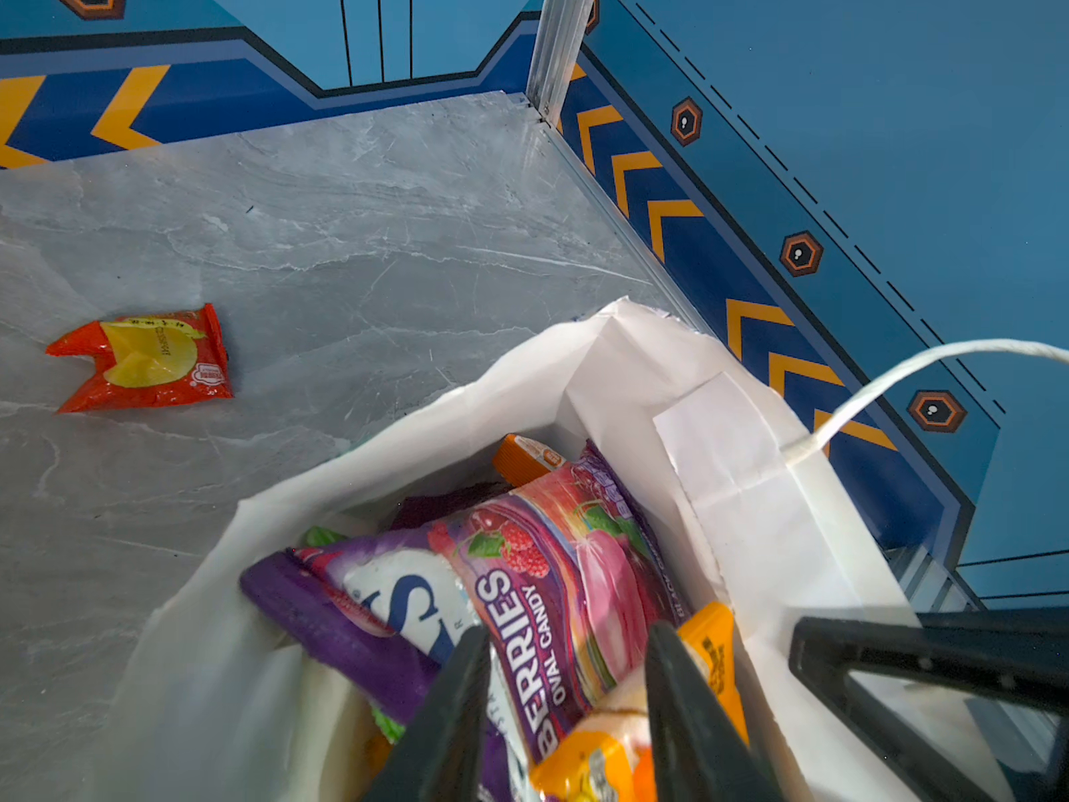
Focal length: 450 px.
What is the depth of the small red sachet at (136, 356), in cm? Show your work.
True size ≈ 6.2 cm
Opposite edges: (130, 317), (144, 407)
Apparent size = √((144 - 130)² + (407 - 317)²) = 91 px
Depth = focal length × true size / apparent size = 450 × 6.2 / 91 = 30.7 cm
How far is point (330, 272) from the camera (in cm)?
42.2
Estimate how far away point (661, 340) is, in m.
0.149
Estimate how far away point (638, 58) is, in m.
0.540
